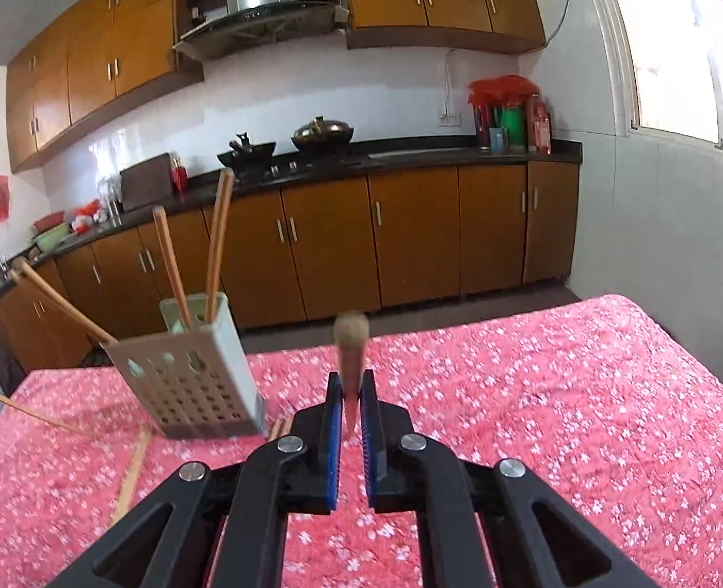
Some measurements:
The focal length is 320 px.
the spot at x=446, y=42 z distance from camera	1.43 m.
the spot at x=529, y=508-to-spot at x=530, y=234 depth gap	1.46 m.
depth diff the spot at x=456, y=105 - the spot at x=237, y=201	0.40 m.
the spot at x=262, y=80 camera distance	1.54 m.
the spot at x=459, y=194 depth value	1.39 m.
